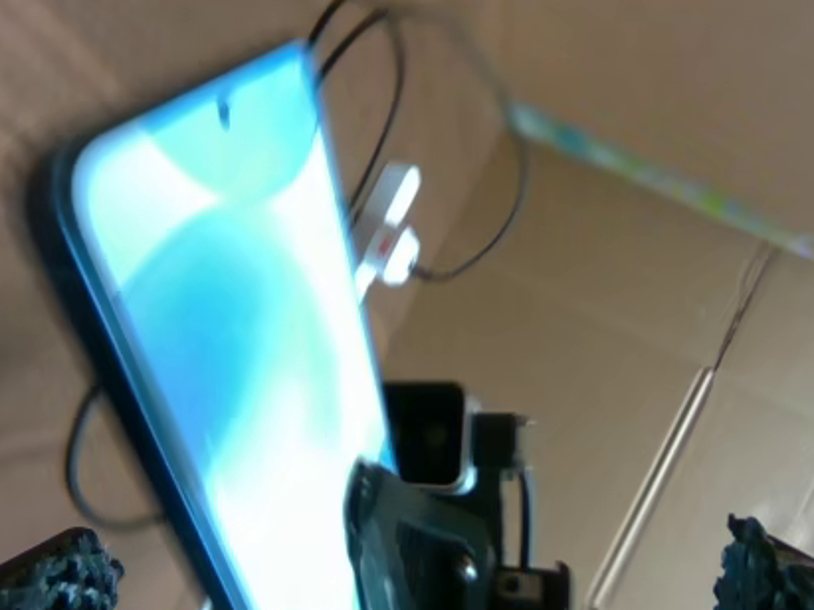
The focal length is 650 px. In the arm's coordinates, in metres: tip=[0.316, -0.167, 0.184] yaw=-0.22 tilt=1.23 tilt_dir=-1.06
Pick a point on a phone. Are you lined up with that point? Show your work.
Phone: pixel (189, 208)
Where the gripper would land, going straight down: (227, 452)
Gap right in the image ~ 0.026 m, after correcting for the viewing angle (in raw pixels, the point is left of the landing spot)
Gap up in the image ~ 0.023 m
Image right, in the arm's axes = (cos(yaw), sin(yaw)) = (cos(-0.22), sin(-0.22)) = (0.976, -0.218)
Image up, in the arm's axes = (-sin(yaw), cos(yaw)) = (0.218, 0.976)
Move = gap right * image right + gap up * image up = 0.026 * (0.976, -0.218) + 0.023 * (0.218, 0.976) = (0.030, 0.017) m
New position = tip + move = (0.316, -0.167) + (0.030, 0.017) = (0.346, -0.150) m
Distance to move = sqrt(0.030**2 + 0.017**2) = 0.034 m
Lined up (within 0.02 m)? 0.034 >= 0.02, so no
